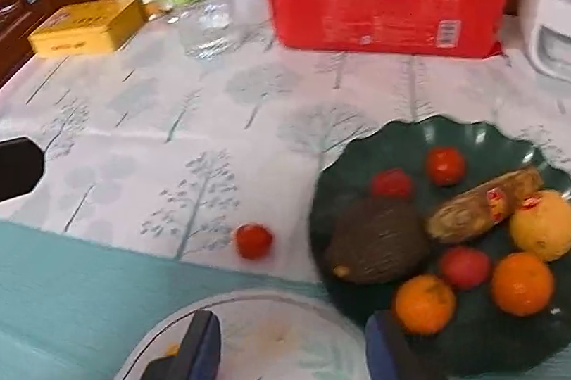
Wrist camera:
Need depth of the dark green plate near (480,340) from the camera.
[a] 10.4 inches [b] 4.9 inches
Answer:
a
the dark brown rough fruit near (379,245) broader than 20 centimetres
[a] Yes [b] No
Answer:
b
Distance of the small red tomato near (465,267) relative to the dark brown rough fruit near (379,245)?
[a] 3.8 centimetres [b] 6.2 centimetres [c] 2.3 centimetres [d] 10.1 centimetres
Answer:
b
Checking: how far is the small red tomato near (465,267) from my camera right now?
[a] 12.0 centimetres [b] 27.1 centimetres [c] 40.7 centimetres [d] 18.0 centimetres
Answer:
b
